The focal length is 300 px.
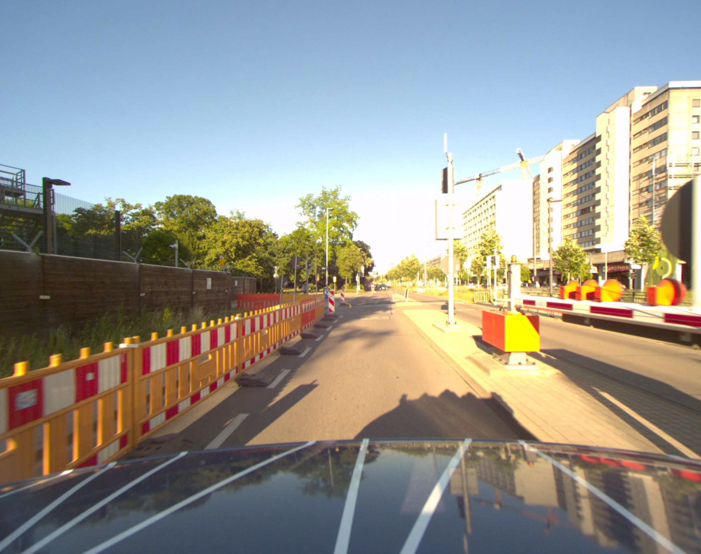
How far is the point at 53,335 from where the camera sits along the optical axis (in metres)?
6.38

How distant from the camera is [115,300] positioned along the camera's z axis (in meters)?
7.94

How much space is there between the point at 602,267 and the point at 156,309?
6525 cm

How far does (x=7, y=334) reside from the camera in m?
5.65

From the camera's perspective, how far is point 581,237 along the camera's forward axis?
72304 mm

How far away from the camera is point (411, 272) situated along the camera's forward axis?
59.9m

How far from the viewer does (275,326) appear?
6.90 meters

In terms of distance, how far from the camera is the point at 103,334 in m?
7.21

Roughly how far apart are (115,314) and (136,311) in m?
0.79

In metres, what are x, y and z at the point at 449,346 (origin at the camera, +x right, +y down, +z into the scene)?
(2.37, 1.62, 6.93)

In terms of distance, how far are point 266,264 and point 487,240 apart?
3275cm

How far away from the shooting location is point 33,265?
6.12m

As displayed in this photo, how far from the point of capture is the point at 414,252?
195 feet

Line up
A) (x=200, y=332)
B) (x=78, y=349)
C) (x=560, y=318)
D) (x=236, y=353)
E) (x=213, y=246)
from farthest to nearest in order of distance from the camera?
(x=213, y=246) > (x=200, y=332) > (x=78, y=349) > (x=236, y=353) > (x=560, y=318)

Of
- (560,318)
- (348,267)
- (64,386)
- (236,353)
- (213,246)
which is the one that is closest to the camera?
(64,386)

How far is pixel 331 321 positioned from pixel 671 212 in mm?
69254

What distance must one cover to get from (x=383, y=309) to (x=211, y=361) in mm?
15673

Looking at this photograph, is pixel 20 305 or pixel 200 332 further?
pixel 200 332

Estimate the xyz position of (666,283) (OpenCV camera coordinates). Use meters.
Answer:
(42.33, 0.80, 38.07)

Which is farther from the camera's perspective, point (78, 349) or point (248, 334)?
point (78, 349)

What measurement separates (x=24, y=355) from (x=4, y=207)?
11.5m

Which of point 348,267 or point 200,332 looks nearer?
point 200,332

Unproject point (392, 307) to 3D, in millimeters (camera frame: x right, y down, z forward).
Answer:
(2902, 2060, 20114)
